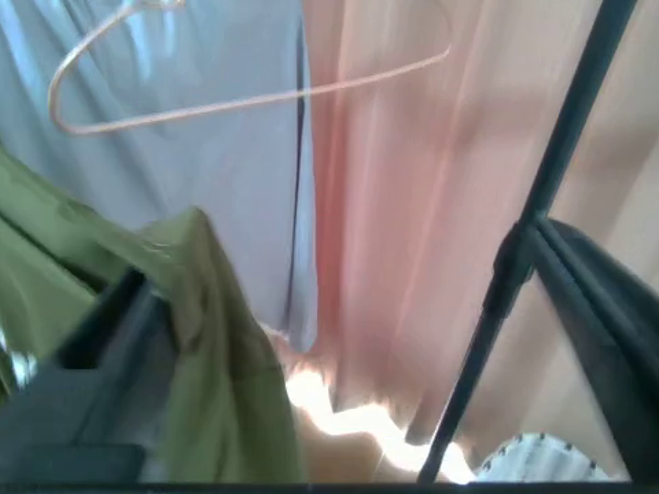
Depth-wise, of the surface at (331, 22) and the surface at (338, 314), the nearer is the surface at (331, 22).
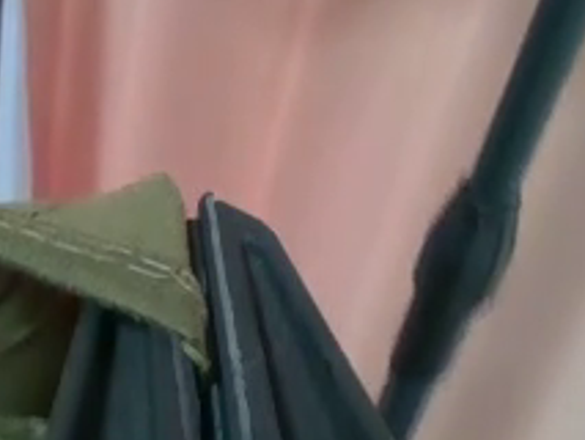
Depth-wise, of the surface at (116, 20) and the surface at (506, 204), the nearer is the surface at (506, 204).
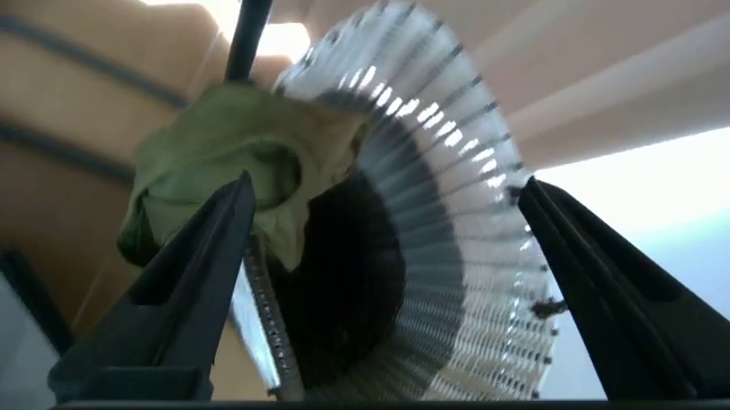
Depth-wise, of the surface at (533, 148) and the surface at (21, 113), the nearer is the surface at (21, 113).
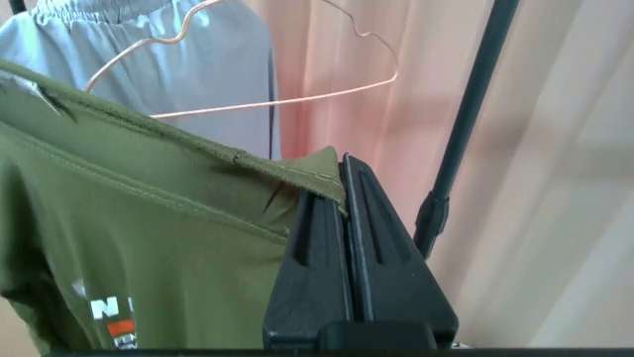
Depth-wise, of the surface at (425, 90) and the surface at (478, 248), the nearer is the surface at (425, 90).
